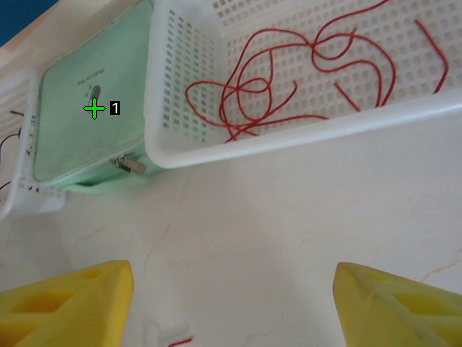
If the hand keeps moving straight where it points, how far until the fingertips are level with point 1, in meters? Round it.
About 0.31 m along the axis.
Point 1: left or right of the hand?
Pretty sure it's left.
